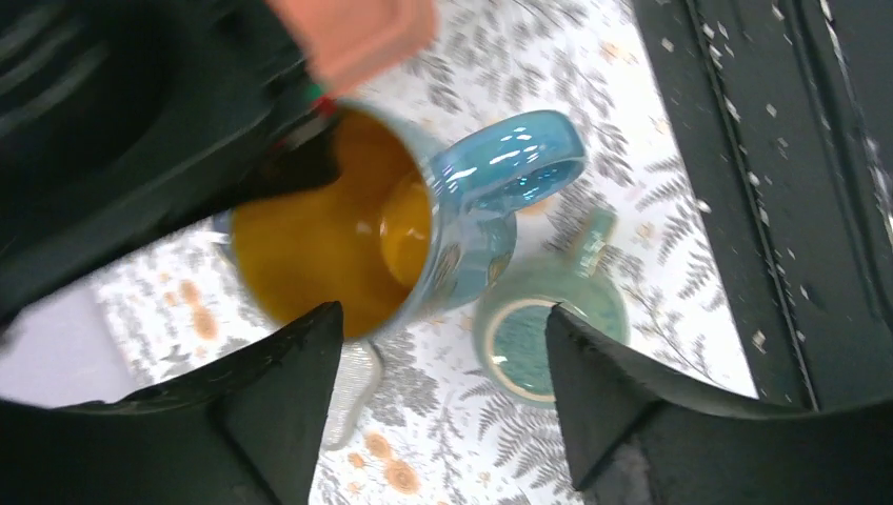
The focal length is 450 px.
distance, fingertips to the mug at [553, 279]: 14.7cm.
